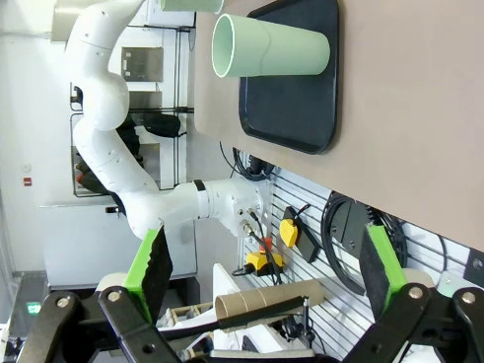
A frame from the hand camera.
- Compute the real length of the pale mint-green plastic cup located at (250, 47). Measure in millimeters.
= 171
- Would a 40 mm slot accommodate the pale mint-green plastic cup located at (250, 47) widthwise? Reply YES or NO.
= NO
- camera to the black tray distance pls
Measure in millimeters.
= 638
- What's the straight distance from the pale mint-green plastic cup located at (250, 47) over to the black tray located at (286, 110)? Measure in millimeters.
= 210
